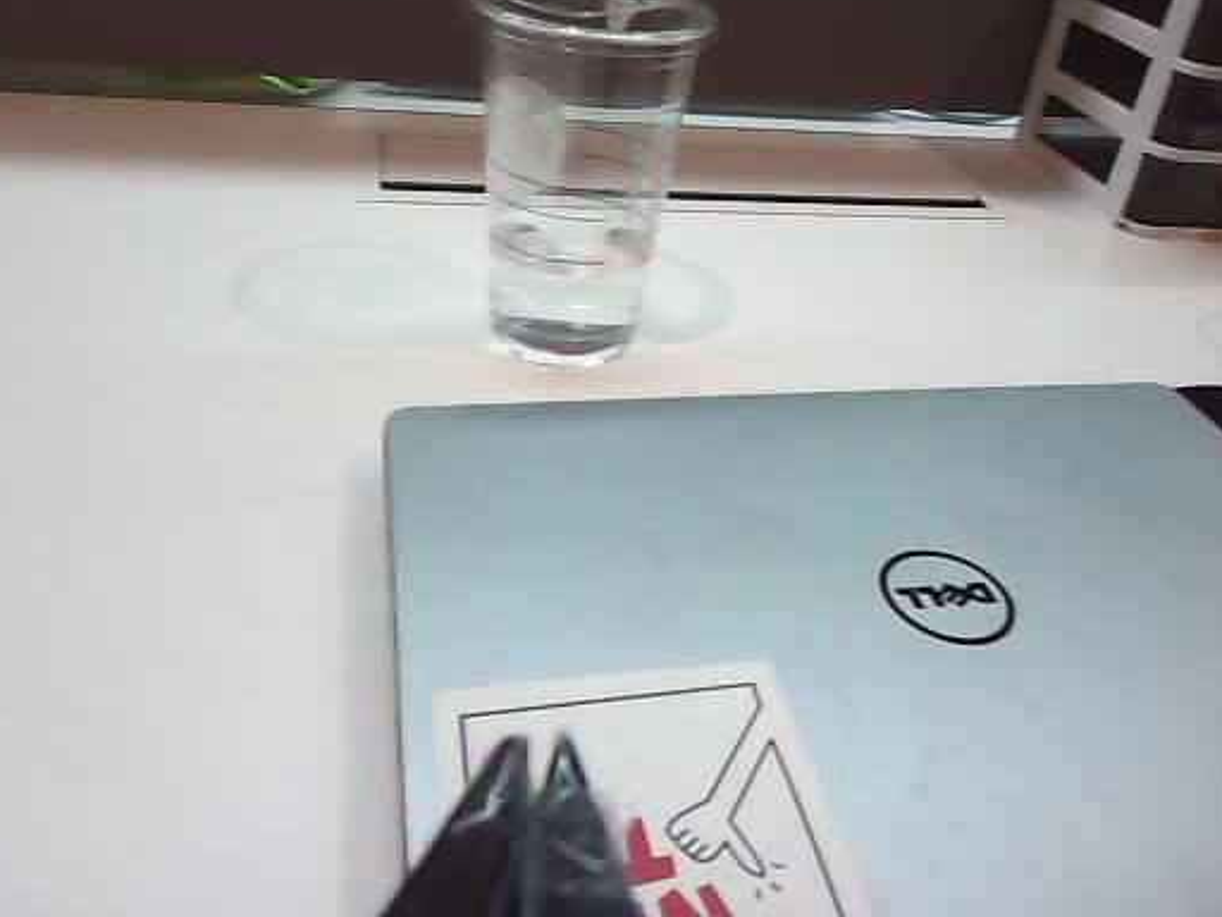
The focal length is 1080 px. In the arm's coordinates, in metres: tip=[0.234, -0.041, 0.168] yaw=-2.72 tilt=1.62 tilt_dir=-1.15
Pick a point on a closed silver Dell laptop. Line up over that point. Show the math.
Closed silver Dell laptop: at (910, 607)
Going straight down, the gripper lands: below the image
Offset right in the image ≈ 0.097 m
Offset up in the image ≈ 0.185 m
Image right, in the arm's axes = (cos(yaw), sin(yaw)) = (cos(-2.72), sin(-2.72)) = (-0.912, -0.409)
Image up, in the arm's axes = (-sin(yaw), cos(yaw)) = (0.409, -0.912)
Move = offset right × image right + offset up × image up = 0.097 × (-0.912, -0.409) + 0.185 × (0.409, -0.912) = (-0.013, -0.208) m
Target = tip + move = (0.234, -0.041) + (-0.013, -0.208) = (0.221, -0.249) m
Length of the move = √((-0.013)² + (-0.208)²) = 0.208 m
Lined up to begin with (within 0.02 m)? 0.208 ≥ 0.02, so no
